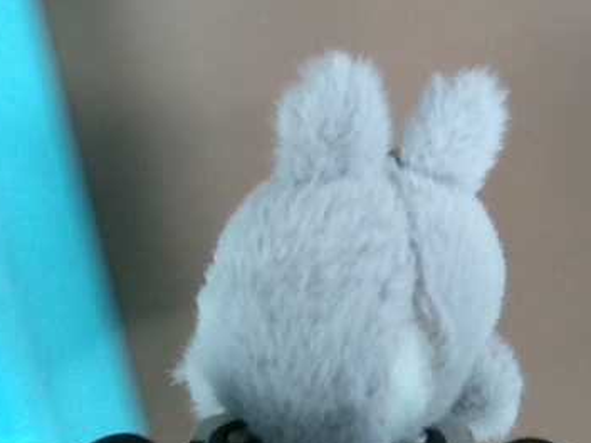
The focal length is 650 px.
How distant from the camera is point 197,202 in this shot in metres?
0.39

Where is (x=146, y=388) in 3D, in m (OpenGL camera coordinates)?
(-0.093, -0.106, -0.442)

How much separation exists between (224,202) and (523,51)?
190mm

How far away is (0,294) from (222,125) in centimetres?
13.8

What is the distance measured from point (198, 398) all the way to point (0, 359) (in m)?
0.36

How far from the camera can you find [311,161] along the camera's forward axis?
133 millimetres

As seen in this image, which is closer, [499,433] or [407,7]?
[499,433]

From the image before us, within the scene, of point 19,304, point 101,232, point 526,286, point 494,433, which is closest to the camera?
point 494,433

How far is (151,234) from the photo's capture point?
402 mm

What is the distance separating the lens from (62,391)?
1.155 ft

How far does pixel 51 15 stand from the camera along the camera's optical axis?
0.36m

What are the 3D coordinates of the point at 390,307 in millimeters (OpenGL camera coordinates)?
(18, -16, -121)

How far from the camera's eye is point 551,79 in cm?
33.6

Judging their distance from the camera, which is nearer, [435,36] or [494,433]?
[494,433]

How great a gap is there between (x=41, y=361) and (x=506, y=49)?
11.11 inches

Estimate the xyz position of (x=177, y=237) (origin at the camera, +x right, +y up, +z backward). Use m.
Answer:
(-0.069, -0.009, -0.401)

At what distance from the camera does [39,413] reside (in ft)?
1.09

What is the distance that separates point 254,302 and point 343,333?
19 millimetres

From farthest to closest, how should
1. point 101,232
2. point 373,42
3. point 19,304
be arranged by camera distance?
point 101,232 → point 373,42 → point 19,304

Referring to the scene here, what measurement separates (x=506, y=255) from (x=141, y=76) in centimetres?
23.2

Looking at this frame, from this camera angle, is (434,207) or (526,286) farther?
(526,286)

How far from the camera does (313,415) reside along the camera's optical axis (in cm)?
12.3

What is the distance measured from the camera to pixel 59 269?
1.189 ft
